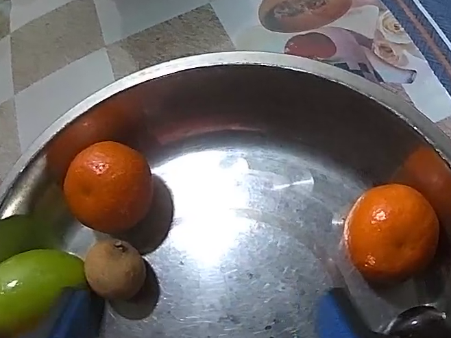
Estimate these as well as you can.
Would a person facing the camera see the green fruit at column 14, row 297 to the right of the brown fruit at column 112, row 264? Yes
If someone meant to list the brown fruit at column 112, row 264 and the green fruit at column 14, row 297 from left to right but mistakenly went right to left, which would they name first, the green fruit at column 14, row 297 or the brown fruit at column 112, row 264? The brown fruit
